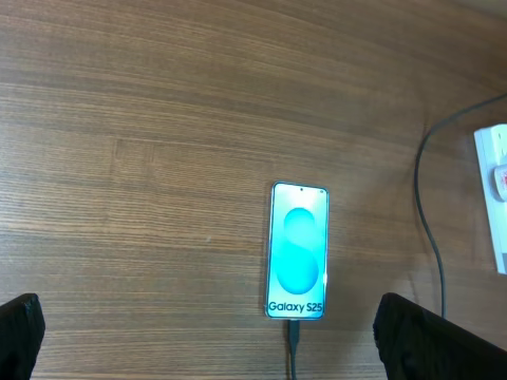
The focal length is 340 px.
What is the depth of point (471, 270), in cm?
45.5
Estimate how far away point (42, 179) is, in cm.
31.9
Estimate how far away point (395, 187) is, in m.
0.435
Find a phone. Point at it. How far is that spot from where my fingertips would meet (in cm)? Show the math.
Where the fingertips would meet: pixel (208, 312), depth ≈ 9.5 cm
Phone: pixel (299, 206), depth ≈ 38.3 cm
Ahead = object depth - fingertip depth = 38.3 - 9.5 = 28.8 cm
Right of the fingertips ≈ 9.8 cm
Down from the fingertips ≈ -1.7 cm
Total distance = sqrt(ahead^2 + right^2 + down^2) = sqrt(28.8^2 + 9.8^2 + (-1.7)^2) = 30.5 cm
